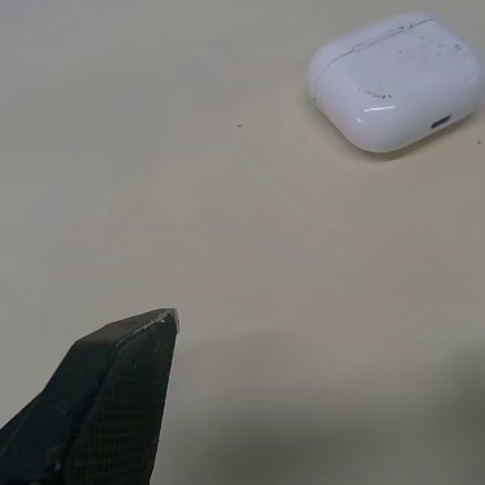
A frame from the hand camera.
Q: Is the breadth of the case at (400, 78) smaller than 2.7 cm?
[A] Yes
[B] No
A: [B]
